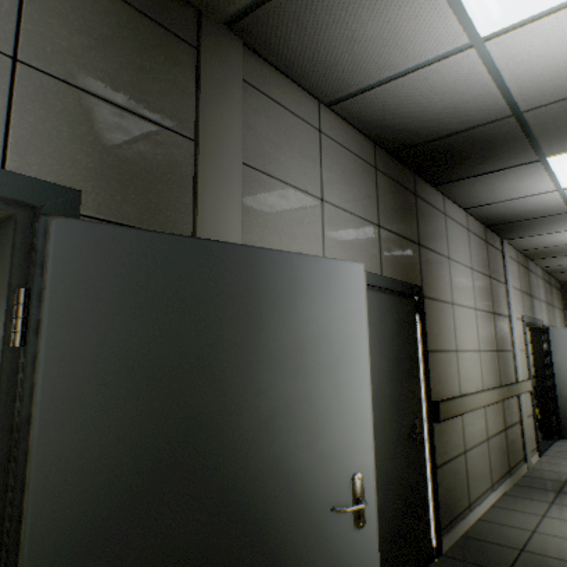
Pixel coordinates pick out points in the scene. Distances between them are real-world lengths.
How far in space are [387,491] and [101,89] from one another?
9.82 ft

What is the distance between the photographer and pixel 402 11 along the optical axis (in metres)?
2.20

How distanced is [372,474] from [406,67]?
2272 mm

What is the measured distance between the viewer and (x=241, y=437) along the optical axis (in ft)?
5.58

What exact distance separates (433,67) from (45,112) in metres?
2.19

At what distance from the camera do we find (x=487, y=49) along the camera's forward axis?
8.22 ft

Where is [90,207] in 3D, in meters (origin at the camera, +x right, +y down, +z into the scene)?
(-0.72, -0.29, 1.62)

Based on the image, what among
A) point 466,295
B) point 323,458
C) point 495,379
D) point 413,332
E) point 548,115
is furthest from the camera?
point 495,379

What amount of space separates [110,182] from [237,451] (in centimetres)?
114

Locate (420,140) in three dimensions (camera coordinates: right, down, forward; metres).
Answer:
(1.11, -1.16, 3.59)

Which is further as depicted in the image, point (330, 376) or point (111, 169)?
point (330, 376)

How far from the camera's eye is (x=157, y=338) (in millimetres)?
1550

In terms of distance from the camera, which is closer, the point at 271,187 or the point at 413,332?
the point at 271,187

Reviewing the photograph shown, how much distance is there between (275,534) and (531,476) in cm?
561

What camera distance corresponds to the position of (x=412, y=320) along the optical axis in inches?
150

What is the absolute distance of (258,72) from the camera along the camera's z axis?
2.51 m

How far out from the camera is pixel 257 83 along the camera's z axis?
2489 mm

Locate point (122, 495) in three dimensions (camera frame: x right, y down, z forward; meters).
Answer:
(-0.51, 0.67, 1.42)

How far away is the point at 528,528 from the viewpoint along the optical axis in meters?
4.25

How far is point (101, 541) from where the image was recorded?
1.37 metres

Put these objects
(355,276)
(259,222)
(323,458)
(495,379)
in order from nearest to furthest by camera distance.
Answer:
1. (323,458)
2. (355,276)
3. (259,222)
4. (495,379)

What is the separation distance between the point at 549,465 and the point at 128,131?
7.31m

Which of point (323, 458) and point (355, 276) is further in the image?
point (355, 276)
